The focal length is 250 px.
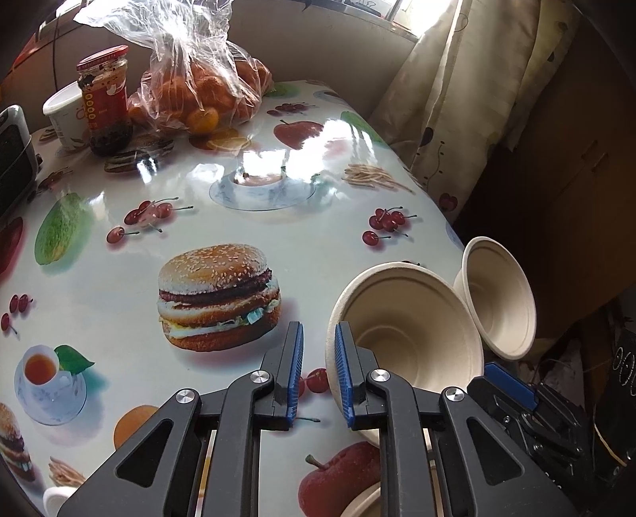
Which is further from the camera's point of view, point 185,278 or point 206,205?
point 206,205

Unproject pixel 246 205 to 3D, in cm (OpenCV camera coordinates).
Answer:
(-6.5, -5.7, 21.6)

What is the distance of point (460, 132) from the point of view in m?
0.350

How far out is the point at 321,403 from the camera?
15.3 cm

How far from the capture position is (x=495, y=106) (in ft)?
0.934

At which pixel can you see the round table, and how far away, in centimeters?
(247, 239), 19.9 centimeters

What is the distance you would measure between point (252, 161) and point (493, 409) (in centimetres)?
31.1

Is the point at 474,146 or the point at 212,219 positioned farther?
the point at 474,146

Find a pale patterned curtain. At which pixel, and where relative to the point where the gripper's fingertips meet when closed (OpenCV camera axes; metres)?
(457, 92), offset (0.255, -0.351, 0.170)

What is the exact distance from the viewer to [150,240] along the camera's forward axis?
0.170 m

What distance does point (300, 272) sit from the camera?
19.9cm

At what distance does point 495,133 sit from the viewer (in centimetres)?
31.9

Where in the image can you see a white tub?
(64, 115)

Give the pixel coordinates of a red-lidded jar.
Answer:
(105,100)

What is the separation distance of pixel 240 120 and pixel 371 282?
0.865 ft

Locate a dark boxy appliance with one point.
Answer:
[14, 159]

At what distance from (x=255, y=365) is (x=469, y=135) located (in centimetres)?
49.6

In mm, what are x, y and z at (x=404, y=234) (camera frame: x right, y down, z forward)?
(96, -35, 254)

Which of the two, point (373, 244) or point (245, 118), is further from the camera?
point (245, 118)

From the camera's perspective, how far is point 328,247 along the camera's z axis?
219 mm

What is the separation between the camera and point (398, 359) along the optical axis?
0.586ft

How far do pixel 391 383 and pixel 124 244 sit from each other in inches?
8.46
